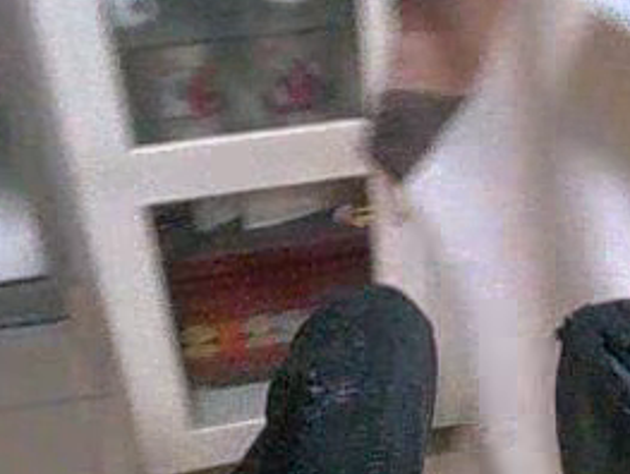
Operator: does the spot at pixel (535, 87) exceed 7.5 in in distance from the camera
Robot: yes
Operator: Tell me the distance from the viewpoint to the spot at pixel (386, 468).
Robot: 2.7 in
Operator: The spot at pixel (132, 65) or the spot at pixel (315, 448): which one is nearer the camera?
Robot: the spot at pixel (315, 448)
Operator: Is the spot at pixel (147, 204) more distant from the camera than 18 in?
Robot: yes
